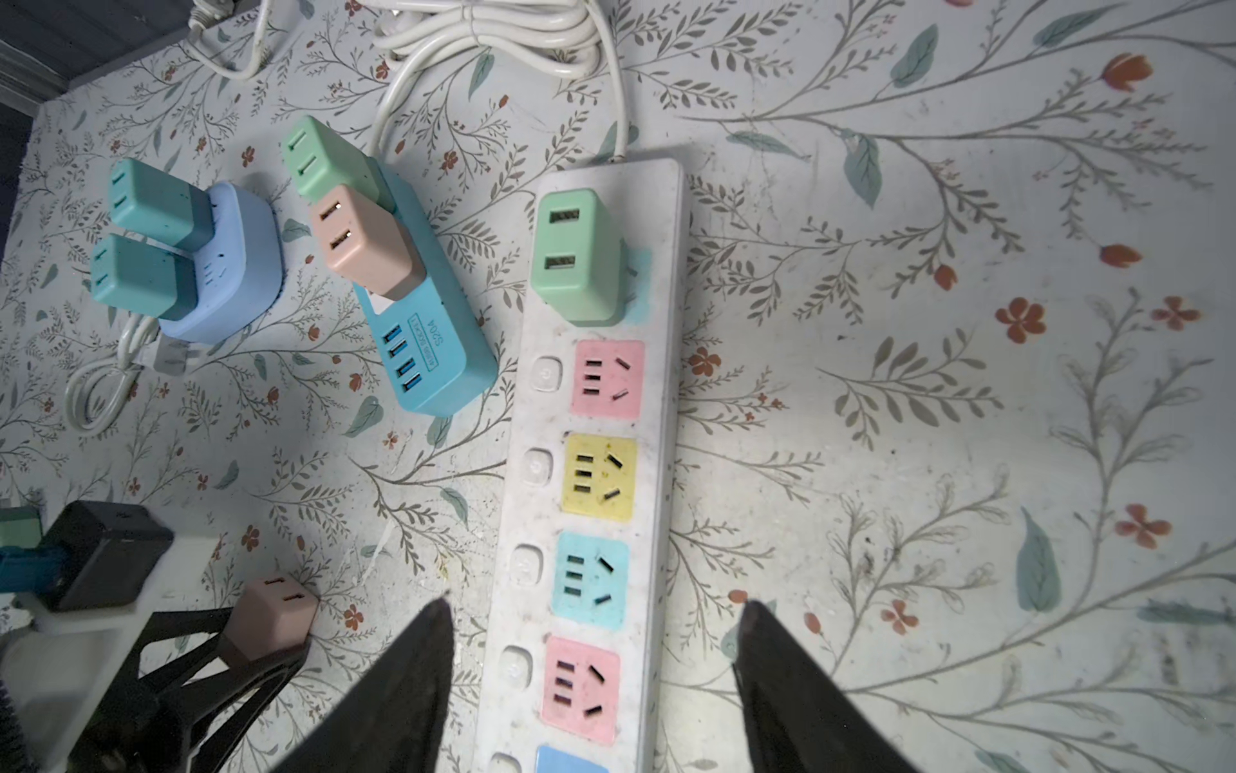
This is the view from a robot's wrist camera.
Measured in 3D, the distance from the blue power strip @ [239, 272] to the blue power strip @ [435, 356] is 18.4 centimeters.
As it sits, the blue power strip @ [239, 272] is 3.1 centimeters tall.
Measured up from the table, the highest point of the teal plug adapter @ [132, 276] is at 7.5 centimeters.
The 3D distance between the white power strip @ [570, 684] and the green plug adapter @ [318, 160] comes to 26.4 centimeters.
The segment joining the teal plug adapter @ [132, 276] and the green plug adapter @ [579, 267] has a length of 31.4 centimeters.
